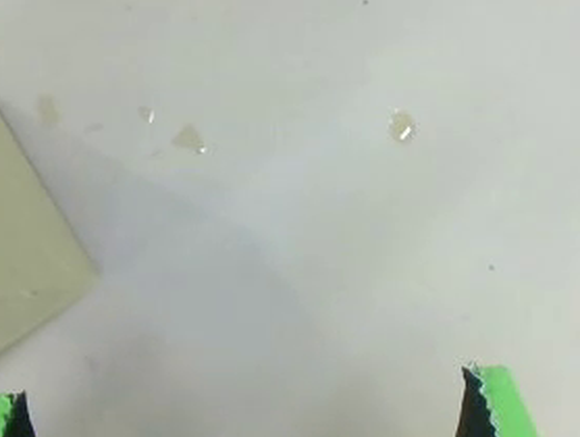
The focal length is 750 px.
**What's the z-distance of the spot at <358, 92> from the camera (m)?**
0.245 m

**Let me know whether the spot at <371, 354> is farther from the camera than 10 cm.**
yes

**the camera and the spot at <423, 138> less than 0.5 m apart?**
yes

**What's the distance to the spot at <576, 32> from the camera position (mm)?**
241 mm

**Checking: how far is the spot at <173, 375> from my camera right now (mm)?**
245 mm

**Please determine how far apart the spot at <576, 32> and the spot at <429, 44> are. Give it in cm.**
5.3 cm

